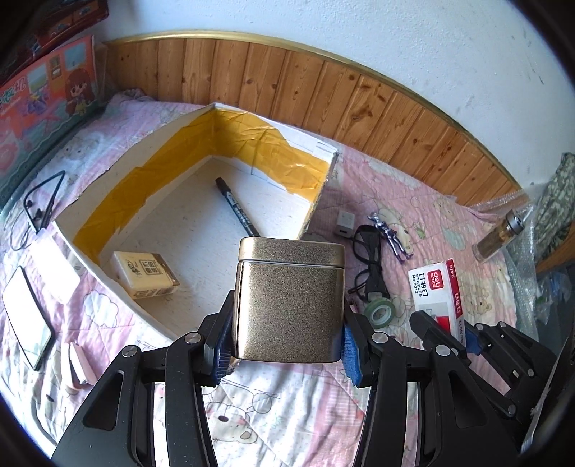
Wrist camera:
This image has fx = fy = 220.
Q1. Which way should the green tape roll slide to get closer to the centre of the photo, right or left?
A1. left

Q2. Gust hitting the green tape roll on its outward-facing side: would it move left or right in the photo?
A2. left

